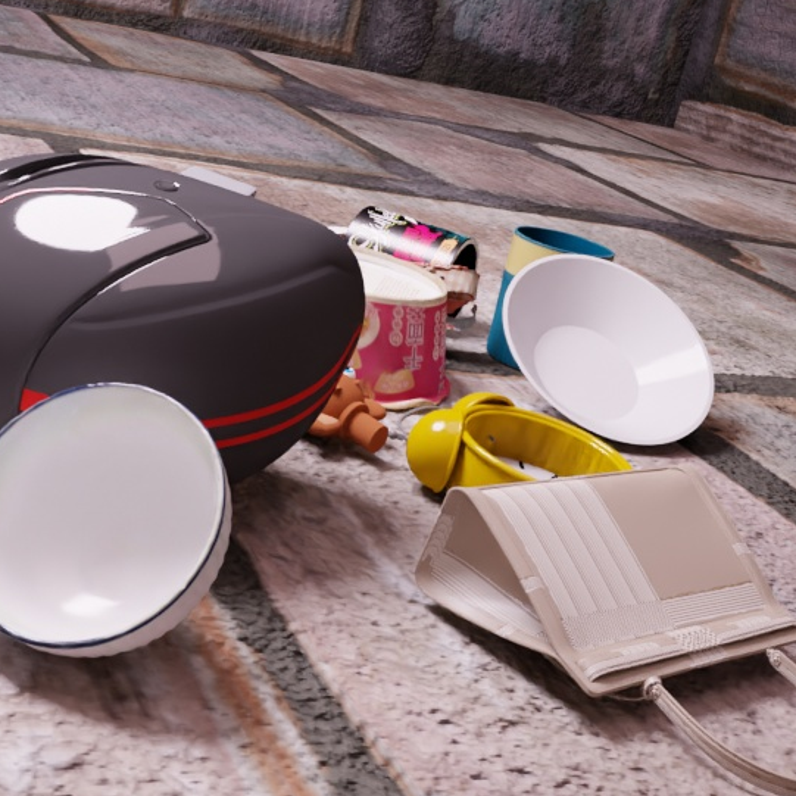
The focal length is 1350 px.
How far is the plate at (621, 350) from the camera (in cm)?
102.2
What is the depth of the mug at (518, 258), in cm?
111.1
